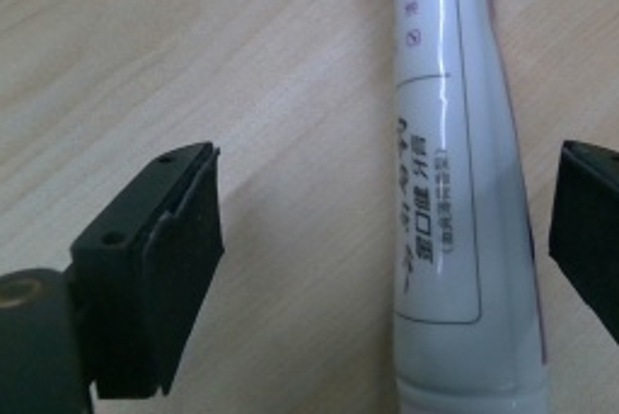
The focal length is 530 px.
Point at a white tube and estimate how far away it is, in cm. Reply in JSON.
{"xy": [465, 303], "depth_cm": 9.4}
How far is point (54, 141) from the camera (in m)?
0.125
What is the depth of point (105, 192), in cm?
12.4
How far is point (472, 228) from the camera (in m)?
0.095
